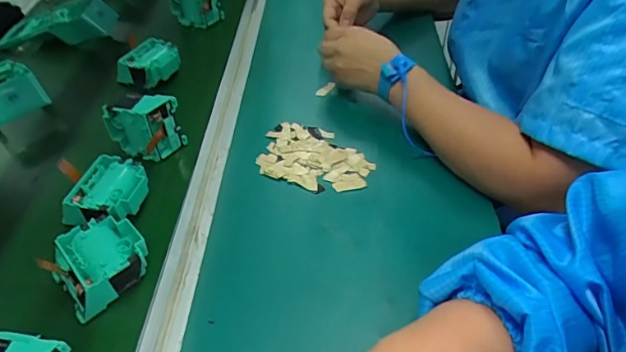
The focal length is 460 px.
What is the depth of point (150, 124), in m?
0.523
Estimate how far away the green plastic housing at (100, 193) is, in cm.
48.9
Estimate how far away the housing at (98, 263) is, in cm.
42.9
